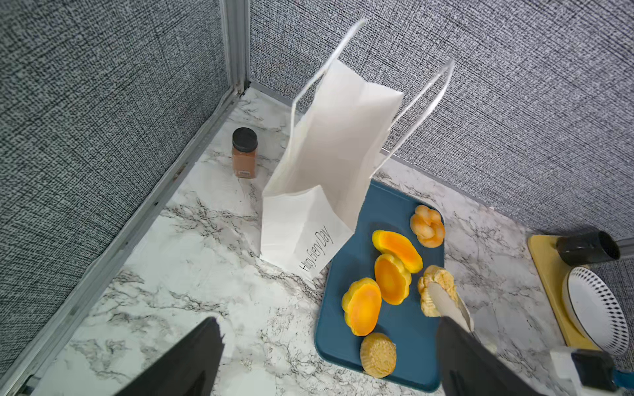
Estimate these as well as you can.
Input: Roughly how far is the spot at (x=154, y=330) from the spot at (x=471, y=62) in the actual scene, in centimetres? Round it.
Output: 73 cm.
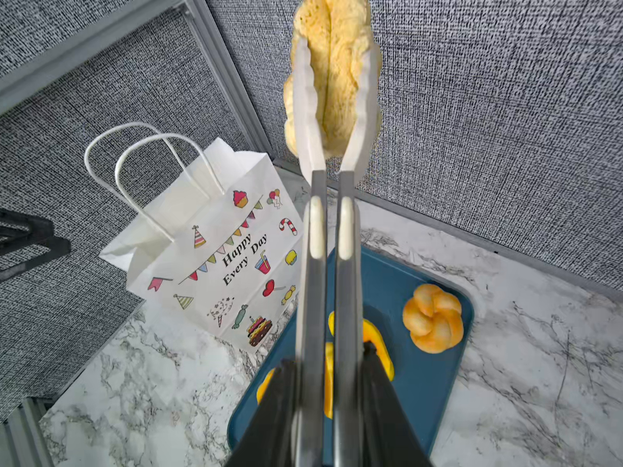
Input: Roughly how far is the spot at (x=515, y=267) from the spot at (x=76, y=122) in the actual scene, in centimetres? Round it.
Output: 80 cm.
